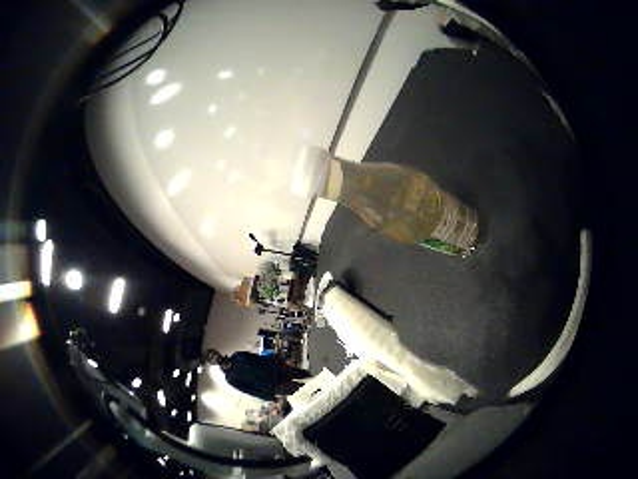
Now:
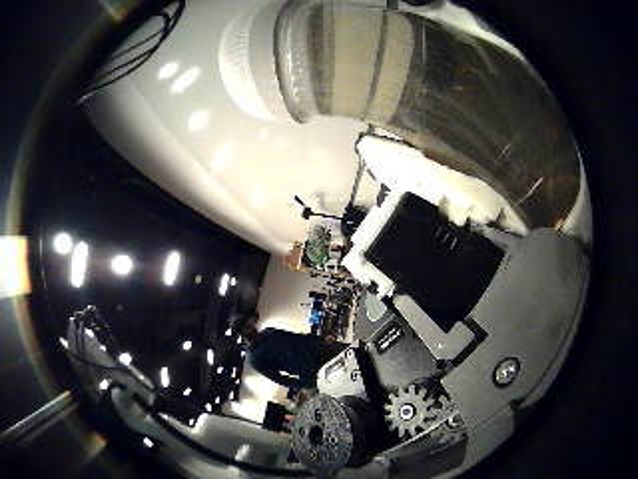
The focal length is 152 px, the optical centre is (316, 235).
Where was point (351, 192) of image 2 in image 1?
[300, 232]
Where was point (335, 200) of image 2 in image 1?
[285, 238]
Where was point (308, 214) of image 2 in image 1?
[260, 250]
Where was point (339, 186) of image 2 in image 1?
[289, 224]
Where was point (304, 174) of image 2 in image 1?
[259, 214]
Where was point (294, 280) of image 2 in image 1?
[241, 317]
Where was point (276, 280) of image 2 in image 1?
[221, 318]
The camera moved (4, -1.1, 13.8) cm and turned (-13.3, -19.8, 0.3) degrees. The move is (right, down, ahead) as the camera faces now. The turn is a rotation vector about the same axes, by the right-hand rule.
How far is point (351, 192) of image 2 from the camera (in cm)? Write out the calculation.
Same point in image 1: (300, 232)
Lens distortion: small
Corrected for the turn = (300, 232) rotated by (13.3, 19.8, -0.3) degrees = (354, 195)
Shift in x = 354 - 351 = 3 px, too small to triangulate
Depth ~ 105.4 cm
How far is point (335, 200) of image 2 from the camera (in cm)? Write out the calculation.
Same point in image 1: (285, 238)
Lens distortion: small
Corrected for the turn = (285, 238) rotated by (13.3, 19.8, -0.3) degrees = (338, 202)
Shift in x = 338 - 335 = 3 px, too small to triangulate
Depth ~ 122.4 cm
